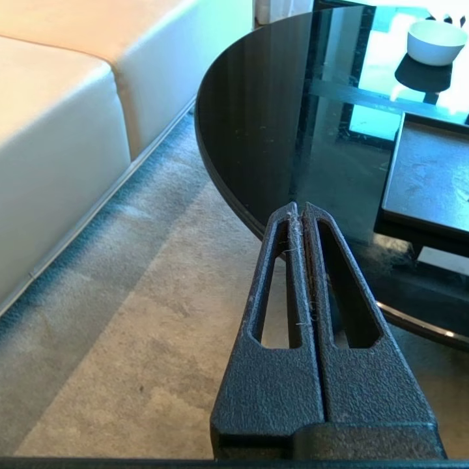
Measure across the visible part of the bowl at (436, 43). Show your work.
Actual size: about 10.5 cm
Endpoints: (408, 34), (460, 51)
Apparent size = sqrt((460 - 408)^2 + (51 - 34)^2) = 55 px
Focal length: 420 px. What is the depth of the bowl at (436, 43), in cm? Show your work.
Depth = focal length * actual size / apparent size = 420 * 10.5 / 55 = 80.2 cm
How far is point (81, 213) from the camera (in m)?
0.903
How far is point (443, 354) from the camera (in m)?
0.882
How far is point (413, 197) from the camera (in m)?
0.555
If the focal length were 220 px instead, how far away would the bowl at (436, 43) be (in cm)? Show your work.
Depth = focal length * actual size / apparent size = 220 * 10.5 / 55 = 42.0 cm
